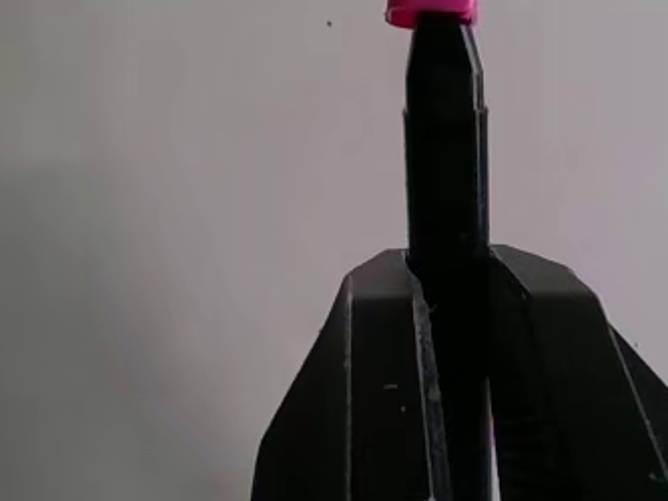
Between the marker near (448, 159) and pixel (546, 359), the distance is 30 millimetres.
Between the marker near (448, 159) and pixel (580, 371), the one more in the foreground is pixel (580, 371).
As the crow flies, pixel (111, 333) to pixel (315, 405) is 80 millimetres.
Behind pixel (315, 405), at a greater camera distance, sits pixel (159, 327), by 72 millimetres.
